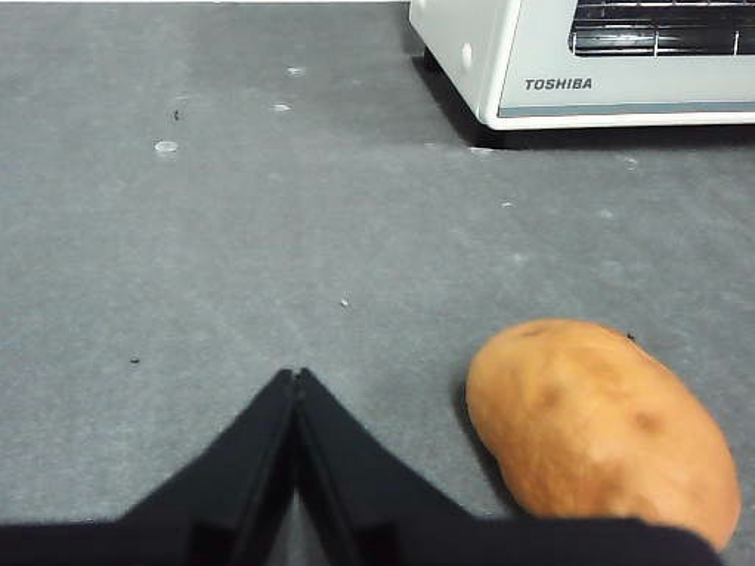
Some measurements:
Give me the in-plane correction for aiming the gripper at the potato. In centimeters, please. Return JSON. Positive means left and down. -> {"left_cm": -8.3, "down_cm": 4.1}
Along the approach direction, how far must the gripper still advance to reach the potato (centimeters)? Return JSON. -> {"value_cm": 5.6}
